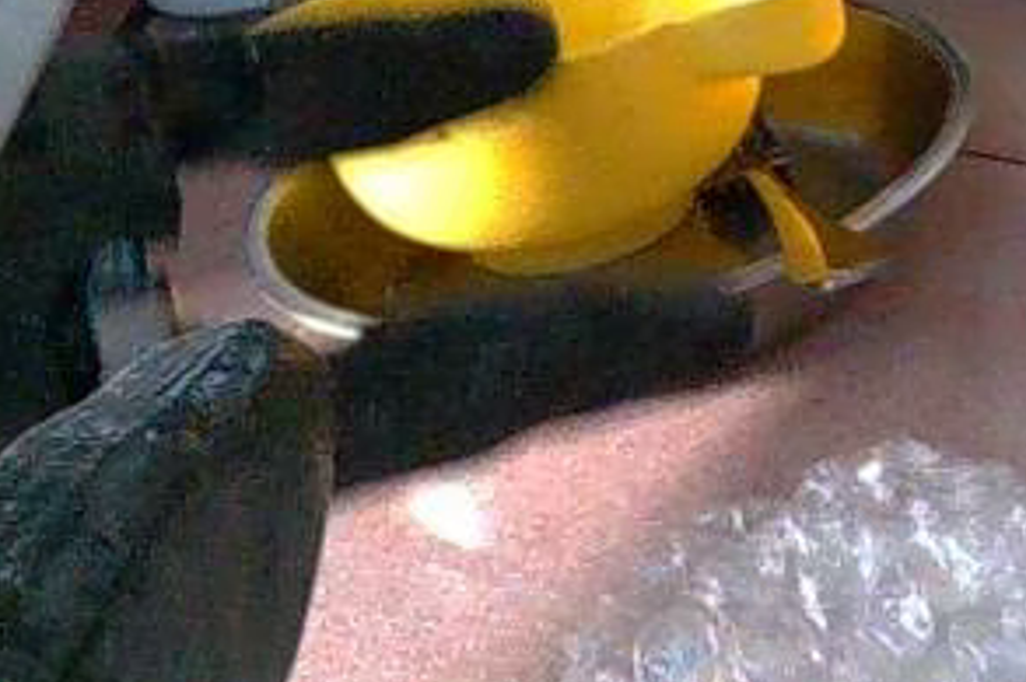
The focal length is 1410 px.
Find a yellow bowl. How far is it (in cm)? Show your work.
Location: (562, 204)
Edge pixels: (335, 166), (846, 16)
Size in the image = sqrt((846 - 335)^2 + (166 - 16)^2) = 533 px
Real size ≈ 10.9 cm
Distance from the camera = focal length * real size / size in the image = 1410 * 10.9 / 533 = 28.8 cm
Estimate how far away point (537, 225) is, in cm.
28.5
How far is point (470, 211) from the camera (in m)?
0.282
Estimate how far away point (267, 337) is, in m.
0.095
